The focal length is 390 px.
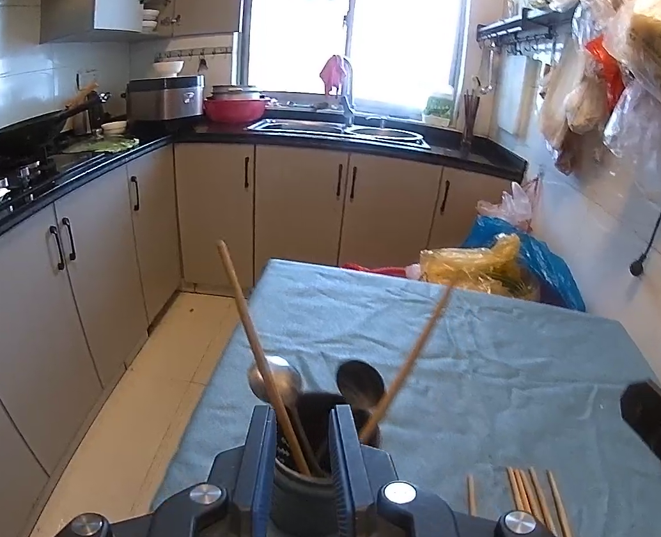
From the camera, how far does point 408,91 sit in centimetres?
193.8

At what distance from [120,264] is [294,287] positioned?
0.91m

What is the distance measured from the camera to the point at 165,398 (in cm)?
124.0

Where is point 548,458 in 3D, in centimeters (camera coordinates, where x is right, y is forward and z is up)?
(25.2, 35.5, -20.3)

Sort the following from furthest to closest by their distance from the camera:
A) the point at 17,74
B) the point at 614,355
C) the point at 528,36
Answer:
the point at 528,36 > the point at 17,74 > the point at 614,355

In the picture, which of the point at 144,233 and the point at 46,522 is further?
the point at 144,233

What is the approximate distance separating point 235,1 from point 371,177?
123.0 cm

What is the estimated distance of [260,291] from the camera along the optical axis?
58.0 centimetres

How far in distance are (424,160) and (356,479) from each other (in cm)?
151.2

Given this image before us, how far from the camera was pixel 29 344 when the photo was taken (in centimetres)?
76.8

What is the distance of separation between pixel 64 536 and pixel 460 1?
7.545 feet

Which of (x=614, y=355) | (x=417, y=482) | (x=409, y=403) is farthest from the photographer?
(x=614, y=355)

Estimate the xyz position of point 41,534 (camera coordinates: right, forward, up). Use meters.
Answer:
(-0.806, 0.678, -0.718)

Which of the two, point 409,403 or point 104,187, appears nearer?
point 409,403

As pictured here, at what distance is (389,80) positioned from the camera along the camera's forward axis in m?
1.92

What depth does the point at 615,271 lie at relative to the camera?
0.80 meters

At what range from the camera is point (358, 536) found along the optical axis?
0.205 feet

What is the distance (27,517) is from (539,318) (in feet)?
4.37

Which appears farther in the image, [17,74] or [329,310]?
[17,74]

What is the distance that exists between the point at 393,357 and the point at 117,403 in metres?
1.14

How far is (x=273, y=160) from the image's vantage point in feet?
4.99

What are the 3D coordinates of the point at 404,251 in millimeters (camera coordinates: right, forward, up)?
(317, 1657, 75)

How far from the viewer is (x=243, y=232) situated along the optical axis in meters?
1.68
